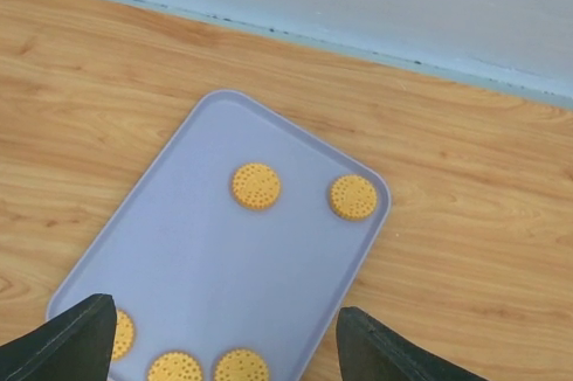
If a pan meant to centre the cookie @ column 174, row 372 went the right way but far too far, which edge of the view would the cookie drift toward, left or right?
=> Right
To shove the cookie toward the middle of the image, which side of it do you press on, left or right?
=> Left
